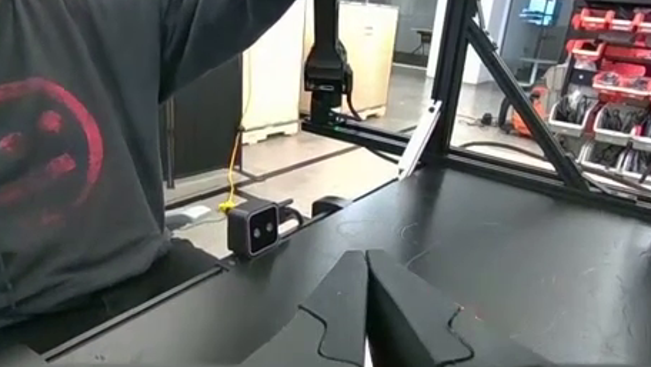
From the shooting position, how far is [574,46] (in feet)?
7.777

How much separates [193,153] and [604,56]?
2.212m

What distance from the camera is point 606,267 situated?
49.6cm

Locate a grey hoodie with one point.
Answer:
(29, 144)

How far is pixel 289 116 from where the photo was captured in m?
3.703

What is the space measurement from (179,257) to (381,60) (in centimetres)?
403.2

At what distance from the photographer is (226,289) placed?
0.401 metres

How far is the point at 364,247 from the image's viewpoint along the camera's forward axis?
49.2 cm

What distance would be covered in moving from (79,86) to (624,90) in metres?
2.398

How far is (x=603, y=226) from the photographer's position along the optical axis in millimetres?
598

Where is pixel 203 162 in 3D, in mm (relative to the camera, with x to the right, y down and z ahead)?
(-715, -125, 2683)

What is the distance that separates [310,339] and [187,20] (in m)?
0.617

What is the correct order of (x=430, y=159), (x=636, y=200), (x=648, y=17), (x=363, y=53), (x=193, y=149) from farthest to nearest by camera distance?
(x=363, y=53), (x=193, y=149), (x=648, y=17), (x=430, y=159), (x=636, y=200)

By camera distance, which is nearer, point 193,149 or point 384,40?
point 193,149

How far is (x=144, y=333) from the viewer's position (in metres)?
0.340

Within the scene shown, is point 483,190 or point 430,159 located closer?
point 483,190

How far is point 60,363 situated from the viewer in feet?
0.992

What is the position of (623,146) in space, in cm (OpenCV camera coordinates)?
(147.3, -18.4, 229.0)
